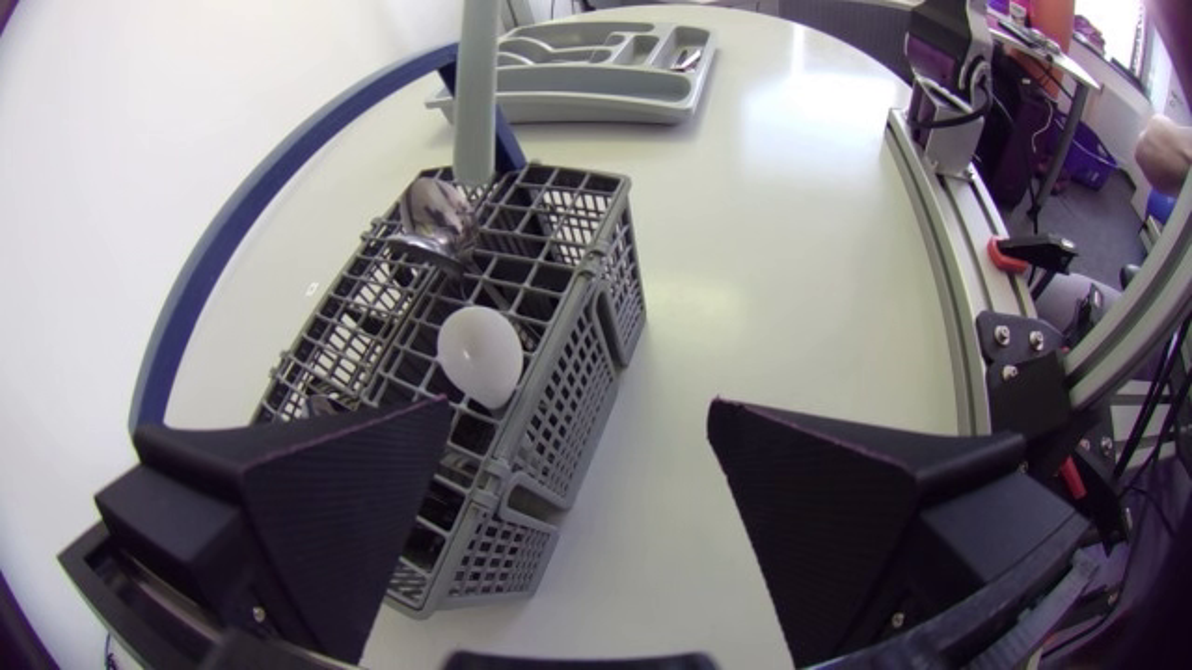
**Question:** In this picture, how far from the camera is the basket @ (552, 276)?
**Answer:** 184 millimeters.

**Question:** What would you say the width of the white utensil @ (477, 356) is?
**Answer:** 32 millimeters.

